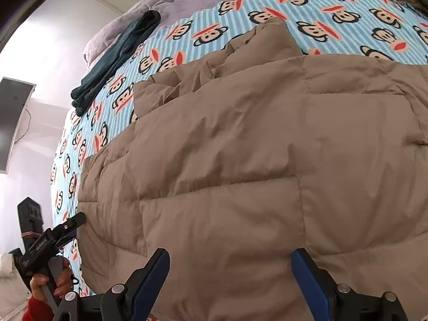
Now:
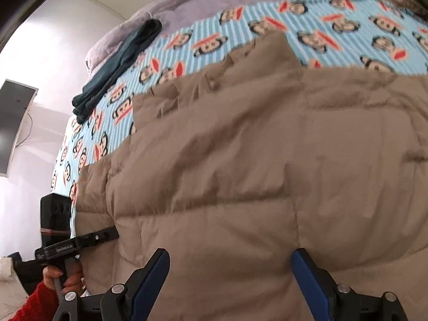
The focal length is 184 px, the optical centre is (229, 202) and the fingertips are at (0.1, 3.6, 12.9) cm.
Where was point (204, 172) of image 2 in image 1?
[208, 153]
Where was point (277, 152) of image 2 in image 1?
[279, 133]
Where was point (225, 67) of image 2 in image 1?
[226, 55]
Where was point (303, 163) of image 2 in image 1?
[306, 143]
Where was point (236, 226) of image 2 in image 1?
[239, 206]
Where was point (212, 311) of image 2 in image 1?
[215, 296]
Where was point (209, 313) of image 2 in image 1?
[213, 297]
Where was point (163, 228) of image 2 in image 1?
[166, 210]
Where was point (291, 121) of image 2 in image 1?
[293, 104]
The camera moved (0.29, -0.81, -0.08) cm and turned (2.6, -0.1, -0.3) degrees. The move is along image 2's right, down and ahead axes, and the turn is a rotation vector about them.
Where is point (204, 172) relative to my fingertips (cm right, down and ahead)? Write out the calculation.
Match in image 1: (208, 153)
Lens distortion: too large to triangulate
Depth by eye: about 13.9 cm
Right of the camera = (x - centre x) * depth / focal length = (204 - 229) * 13.9 / 184 = -1.9 cm
Down from the camera = (y - centre y) * depth / focal length = (172 - 202) * 13.9 / 184 = -2.3 cm
From the fingertips = (right, down, depth) - fingertips = (-1.9, -2.3, 13.9) - (0.1, 3.6, 12.9) = (-2.0, -5.9, 1.0) cm
Would closing now pinch that exact spot? no
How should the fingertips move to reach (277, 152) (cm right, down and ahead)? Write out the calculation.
Match in image 1: (279, 133)
Lens distortion: too large to triangulate
Depth by eye: about 12.1 cm
Right of the camera: about 3.3 cm
Down from the camera: about -3.5 cm
From the fingertips = (right, down, depth) - fingertips = (3.3, -3.5, 12.1) - (0.1, 3.6, 12.9) = (3.2, -7.1, -0.8) cm
Would closing now pinch that exact spot? no
